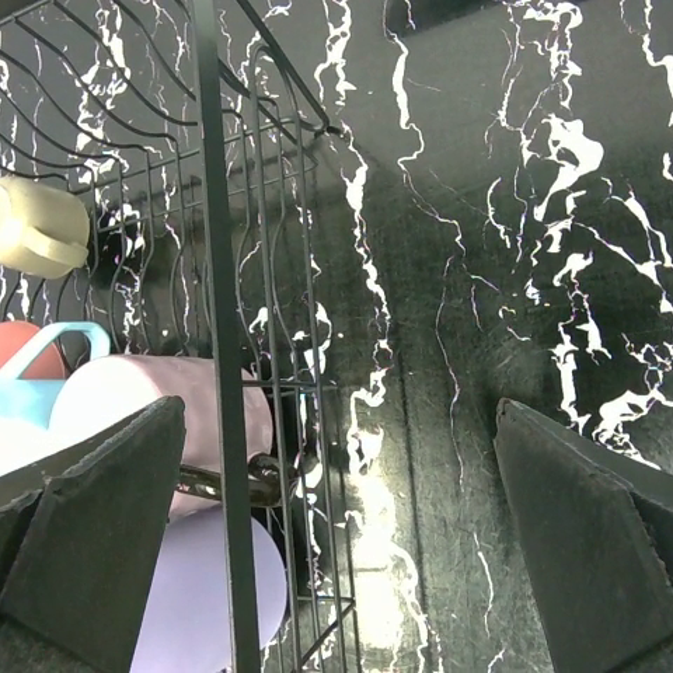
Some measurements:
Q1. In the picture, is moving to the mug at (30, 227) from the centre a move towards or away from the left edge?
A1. Towards

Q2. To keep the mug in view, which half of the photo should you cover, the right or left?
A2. Right

